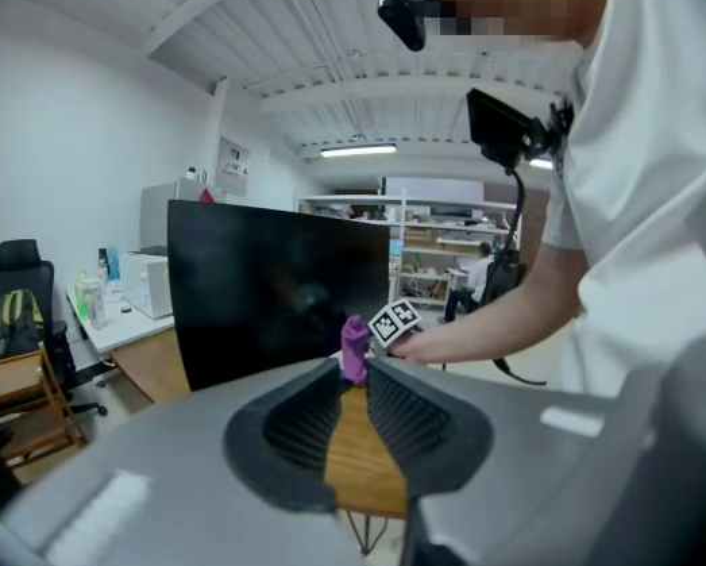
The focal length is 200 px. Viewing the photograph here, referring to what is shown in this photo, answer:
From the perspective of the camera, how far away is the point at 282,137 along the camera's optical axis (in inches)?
104.91

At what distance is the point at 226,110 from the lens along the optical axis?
1.427 m

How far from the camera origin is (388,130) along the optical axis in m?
2.615

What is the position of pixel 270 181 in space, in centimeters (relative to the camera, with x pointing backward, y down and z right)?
(-260.2, -145.4, -118.8)

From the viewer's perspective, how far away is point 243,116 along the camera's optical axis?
5.449 feet

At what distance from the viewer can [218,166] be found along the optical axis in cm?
156.9

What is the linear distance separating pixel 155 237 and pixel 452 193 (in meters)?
5.417

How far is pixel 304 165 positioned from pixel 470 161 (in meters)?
3.050

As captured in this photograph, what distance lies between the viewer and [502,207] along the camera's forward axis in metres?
2.726

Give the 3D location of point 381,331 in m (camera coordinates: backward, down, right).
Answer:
(-0.440, 0.105, 0.061)

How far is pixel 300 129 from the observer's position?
8.458ft

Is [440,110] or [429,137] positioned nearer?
[440,110]

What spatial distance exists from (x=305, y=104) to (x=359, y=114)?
78.8 cm

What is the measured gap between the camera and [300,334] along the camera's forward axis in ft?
1.431

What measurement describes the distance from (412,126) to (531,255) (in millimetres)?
4830

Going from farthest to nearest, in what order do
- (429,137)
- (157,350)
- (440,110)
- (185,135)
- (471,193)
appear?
1. (471,193)
2. (429,137)
3. (440,110)
4. (185,135)
5. (157,350)

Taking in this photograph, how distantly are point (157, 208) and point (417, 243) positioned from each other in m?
3.181

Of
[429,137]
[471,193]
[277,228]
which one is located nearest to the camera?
[277,228]

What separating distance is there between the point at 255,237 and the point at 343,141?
3.539m

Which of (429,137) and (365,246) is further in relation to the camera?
(429,137)

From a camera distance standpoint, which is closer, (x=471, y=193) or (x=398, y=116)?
(x=398, y=116)

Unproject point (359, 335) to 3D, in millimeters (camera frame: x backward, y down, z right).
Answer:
(-540, 140, 18)

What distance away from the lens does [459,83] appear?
1.308 m
